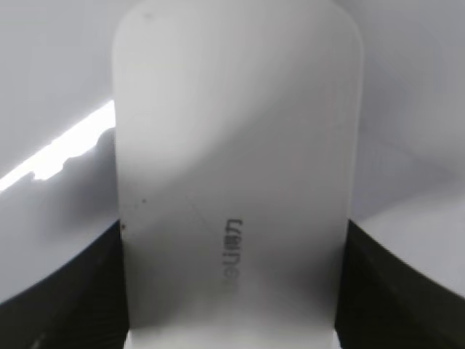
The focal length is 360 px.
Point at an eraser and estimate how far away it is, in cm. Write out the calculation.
Position in the image: (232, 145)
Opposite edges: (117, 174), (352, 174)
Apparent size = 352 - 117 = 235 px
True size: about 6.1 cm
Depth = focal length * true size / apparent size = 360 * 6.1 / 235 = 9.3 cm
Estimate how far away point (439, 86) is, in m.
0.137
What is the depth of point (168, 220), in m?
0.093
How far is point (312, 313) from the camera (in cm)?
10.2
